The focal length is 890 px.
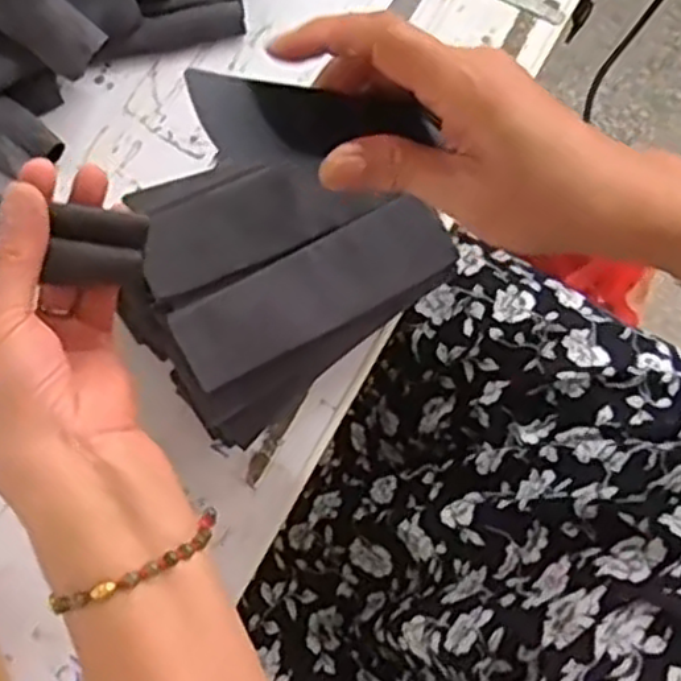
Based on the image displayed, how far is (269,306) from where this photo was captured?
0.460m

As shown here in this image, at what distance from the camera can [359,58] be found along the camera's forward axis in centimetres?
32.9

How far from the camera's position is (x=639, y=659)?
1.027ft

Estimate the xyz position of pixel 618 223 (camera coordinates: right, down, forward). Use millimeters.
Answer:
(106, -46, 347)

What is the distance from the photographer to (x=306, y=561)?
60.6 cm

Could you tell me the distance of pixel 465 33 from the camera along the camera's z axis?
560 millimetres

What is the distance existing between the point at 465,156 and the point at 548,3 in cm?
28.1

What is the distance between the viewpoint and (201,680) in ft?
1.109

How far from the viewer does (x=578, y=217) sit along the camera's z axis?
34.5 cm

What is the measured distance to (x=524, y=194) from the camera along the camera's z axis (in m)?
0.335

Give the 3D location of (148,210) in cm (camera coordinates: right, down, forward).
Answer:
(-10.3, -7.0, 46.4)

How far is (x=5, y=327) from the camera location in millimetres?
335

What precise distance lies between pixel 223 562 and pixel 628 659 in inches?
9.35

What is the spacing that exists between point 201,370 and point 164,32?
0.222 meters

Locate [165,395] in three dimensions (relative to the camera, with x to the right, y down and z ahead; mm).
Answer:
(-98, 29, 491)
